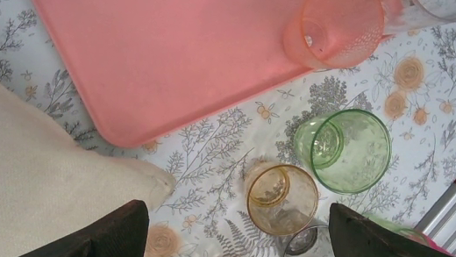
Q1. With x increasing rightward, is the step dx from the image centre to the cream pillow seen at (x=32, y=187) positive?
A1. No

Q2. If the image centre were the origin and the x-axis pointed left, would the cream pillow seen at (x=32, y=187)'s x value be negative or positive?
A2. Positive

